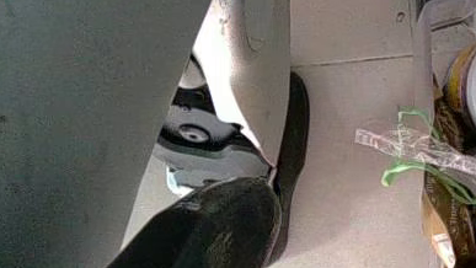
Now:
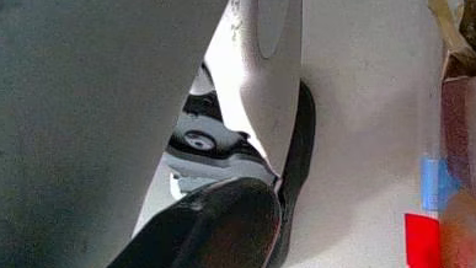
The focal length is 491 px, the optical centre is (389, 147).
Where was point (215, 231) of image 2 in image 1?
on the gripper
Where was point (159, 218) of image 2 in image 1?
on the gripper
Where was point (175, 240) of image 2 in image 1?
on the gripper
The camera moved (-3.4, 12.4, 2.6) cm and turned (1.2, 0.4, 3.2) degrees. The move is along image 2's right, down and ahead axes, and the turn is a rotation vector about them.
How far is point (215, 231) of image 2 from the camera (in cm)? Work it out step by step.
Same point in image 1: it moves with the camera, so can't triangulate
Estimated depth ≈ 7.5 cm
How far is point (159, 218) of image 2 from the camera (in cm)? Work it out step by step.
Same point in image 1: it moves with the camera, so can't triangulate
Estimated depth ≈ 7.5 cm
